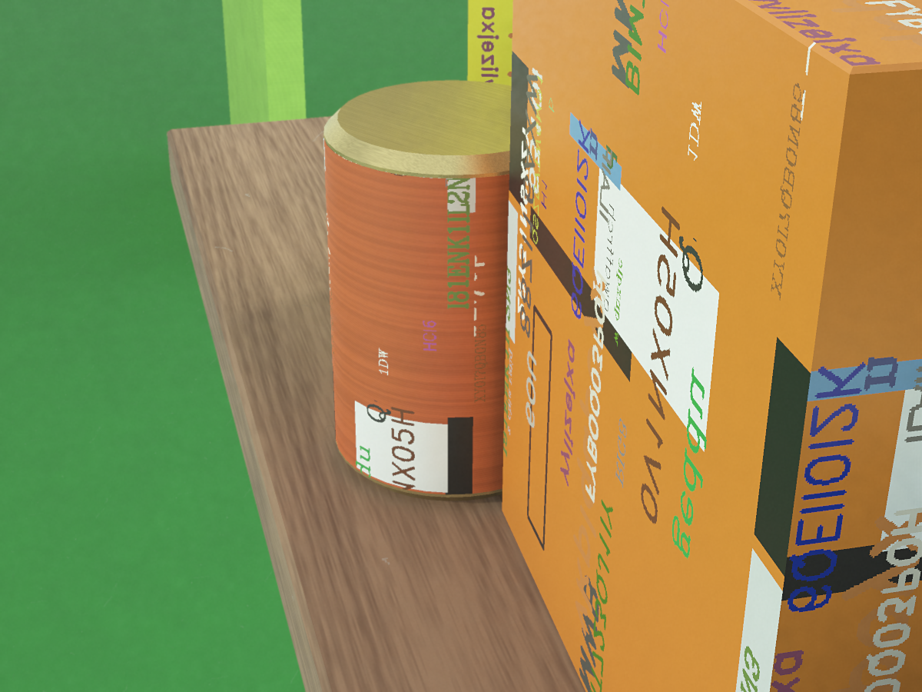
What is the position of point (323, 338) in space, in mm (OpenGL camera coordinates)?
(-50, 3, -542)

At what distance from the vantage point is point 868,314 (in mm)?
223

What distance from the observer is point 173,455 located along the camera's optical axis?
1.962 metres

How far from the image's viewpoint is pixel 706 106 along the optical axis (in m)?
0.255

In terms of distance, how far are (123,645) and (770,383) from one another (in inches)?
57.93

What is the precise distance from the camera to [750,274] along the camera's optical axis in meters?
0.244

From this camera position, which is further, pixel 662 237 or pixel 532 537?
pixel 532 537

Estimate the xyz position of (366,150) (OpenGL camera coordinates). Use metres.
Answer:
(-0.026, 0.053, -0.404)

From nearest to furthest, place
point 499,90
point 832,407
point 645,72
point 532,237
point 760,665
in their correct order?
1. point 832,407
2. point 760,665
3. point 645,72
4. point 532,237
5. point 499,90

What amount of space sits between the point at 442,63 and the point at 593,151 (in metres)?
3.271

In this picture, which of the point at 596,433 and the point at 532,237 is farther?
the point at 532,237

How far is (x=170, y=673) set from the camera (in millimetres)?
1574

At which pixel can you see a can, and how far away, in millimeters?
(420, 284), 411 millimeters

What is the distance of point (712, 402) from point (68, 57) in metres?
3.506

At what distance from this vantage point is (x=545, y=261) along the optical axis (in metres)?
0.366

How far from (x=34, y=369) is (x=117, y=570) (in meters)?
0.539

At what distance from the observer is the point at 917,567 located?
24.9 centimetres

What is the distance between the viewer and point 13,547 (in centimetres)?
177.5
